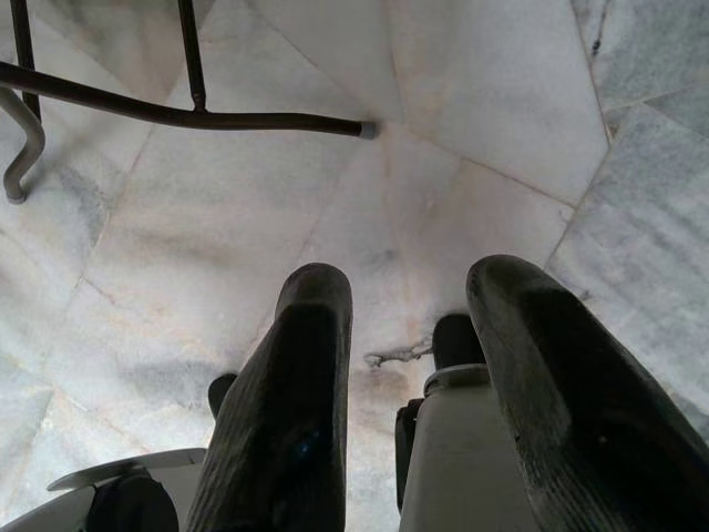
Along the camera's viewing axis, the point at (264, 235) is 67.9 centimetres out.
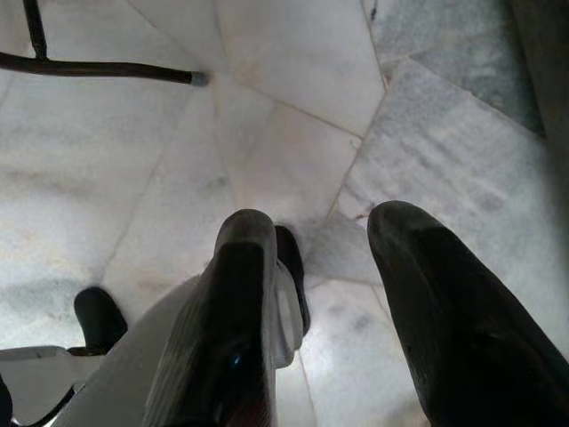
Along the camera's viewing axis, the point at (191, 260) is 64.7 centimetres out.
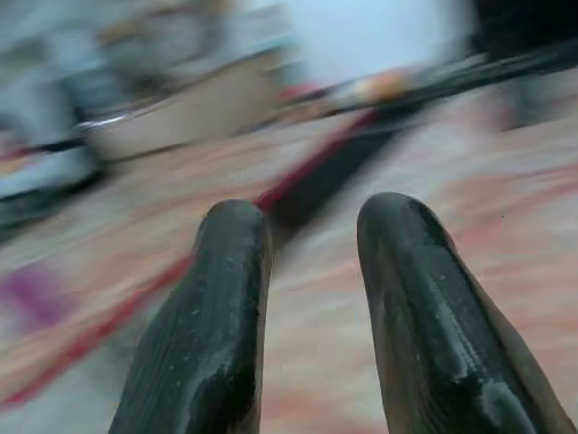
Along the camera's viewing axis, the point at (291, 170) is 87.5 centimetres out.
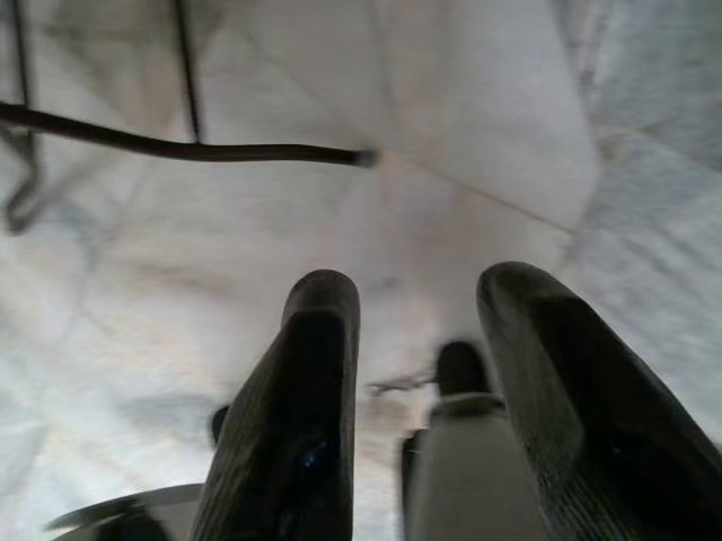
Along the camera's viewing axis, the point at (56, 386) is 74.0 centimetres out.
